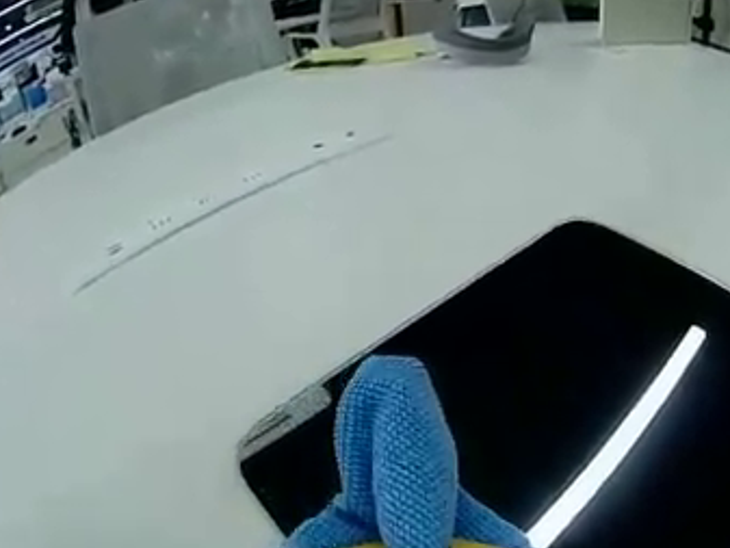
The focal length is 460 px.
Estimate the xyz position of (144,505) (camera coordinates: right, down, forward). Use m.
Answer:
(-0.090, 0.087, 0.149)

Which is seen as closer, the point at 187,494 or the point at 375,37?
the point at 187,494

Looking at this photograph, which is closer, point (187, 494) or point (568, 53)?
point (187, 494)

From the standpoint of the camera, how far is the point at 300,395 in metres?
0.18

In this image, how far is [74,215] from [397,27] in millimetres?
4932

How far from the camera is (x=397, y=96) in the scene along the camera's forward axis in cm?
54.2

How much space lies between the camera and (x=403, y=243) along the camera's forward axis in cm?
26.3

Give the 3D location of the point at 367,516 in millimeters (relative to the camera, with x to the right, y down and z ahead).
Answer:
(0, 64, 109)

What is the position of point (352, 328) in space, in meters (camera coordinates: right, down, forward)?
(-0.006, 0.025, 0.212)

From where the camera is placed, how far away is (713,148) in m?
0.36

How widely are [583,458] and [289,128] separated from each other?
450 mm

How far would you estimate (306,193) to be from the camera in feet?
1.11

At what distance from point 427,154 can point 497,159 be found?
0.06 meters

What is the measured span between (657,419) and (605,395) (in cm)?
2.3

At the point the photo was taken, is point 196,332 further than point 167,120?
No

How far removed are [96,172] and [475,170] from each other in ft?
1.67

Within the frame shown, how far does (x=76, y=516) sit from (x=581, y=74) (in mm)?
757

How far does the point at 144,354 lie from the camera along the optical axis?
22.2 cm

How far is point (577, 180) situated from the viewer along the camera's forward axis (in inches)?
11.98

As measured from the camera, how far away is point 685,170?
31.4cm

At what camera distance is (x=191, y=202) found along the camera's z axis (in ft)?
1.22

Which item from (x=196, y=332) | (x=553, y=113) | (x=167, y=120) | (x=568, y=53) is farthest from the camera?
(x=568, y=53)

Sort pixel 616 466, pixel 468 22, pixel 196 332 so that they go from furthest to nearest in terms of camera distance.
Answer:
pixel 468 22 → pixel 196 332 → pixel 616 466
